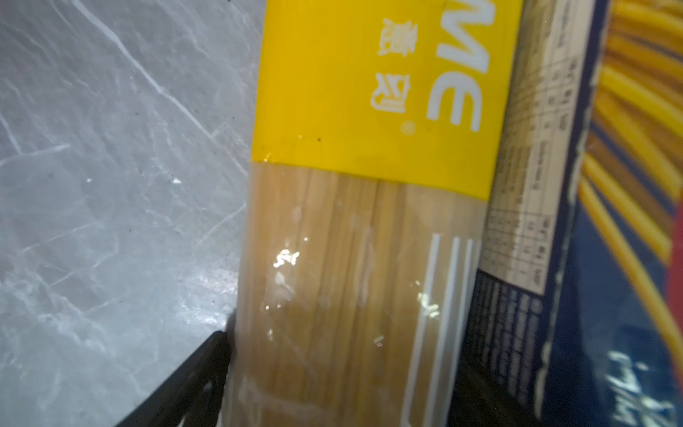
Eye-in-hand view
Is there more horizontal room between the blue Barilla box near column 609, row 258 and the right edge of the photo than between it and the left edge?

no

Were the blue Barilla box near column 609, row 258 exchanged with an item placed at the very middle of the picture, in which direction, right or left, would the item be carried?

right

